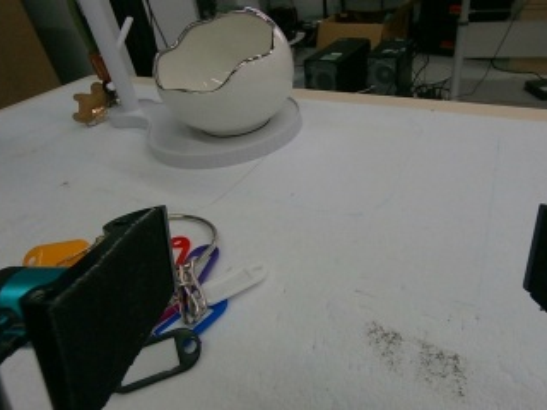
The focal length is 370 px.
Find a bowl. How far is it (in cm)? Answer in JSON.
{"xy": [235, 96], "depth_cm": 32.2}
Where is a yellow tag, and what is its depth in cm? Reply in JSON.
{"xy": [58, 253], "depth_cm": 25.5}
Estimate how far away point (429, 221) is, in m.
0.262
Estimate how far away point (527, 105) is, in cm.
187.3
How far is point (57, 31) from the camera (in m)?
1.836
